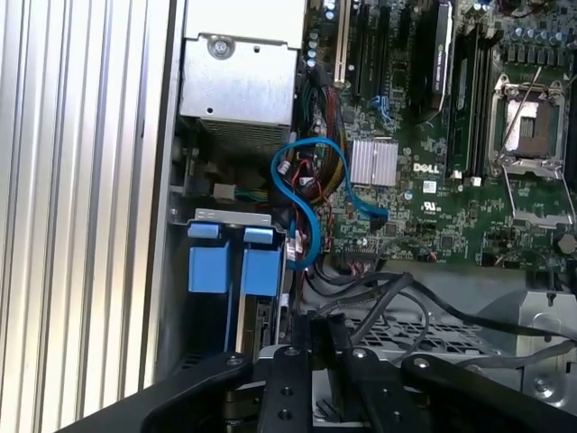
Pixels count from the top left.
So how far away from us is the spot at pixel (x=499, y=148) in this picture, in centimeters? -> About 35.1 centimeters from the camera.
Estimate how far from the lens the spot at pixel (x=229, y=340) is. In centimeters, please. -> Roughly 24.0 centimeters from the viewpoint.
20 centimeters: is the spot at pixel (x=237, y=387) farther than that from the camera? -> no
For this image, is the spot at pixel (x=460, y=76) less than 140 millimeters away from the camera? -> no
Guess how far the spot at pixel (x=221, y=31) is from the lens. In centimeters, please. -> Looks like 19.5 centimeters.
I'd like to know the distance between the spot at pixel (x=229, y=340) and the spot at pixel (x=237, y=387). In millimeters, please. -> About 146 millimeters.
